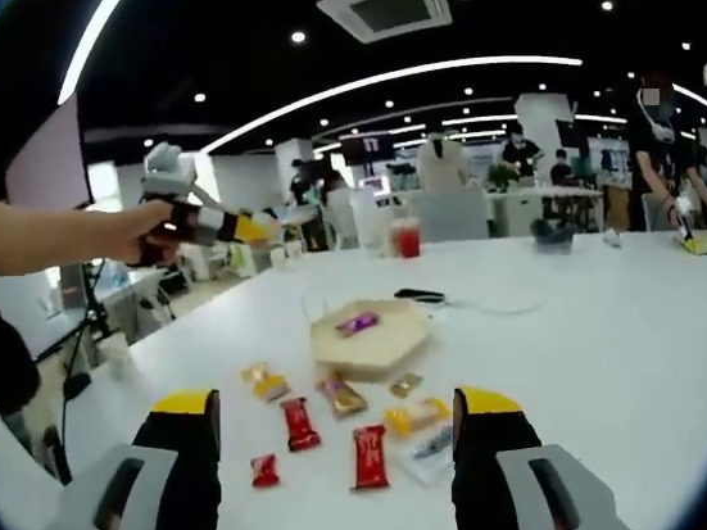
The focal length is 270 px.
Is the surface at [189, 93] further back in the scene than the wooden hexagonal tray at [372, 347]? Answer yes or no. Yes
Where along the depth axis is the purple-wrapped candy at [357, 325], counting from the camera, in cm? It's about 47.9 centimeters away.
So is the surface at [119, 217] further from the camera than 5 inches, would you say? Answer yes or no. Yes
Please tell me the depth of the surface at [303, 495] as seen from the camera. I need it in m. 0.187 meters.
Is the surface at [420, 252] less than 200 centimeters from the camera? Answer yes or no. Yes
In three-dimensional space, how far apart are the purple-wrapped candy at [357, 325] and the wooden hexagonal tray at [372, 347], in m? Looks like 0.064 meters.
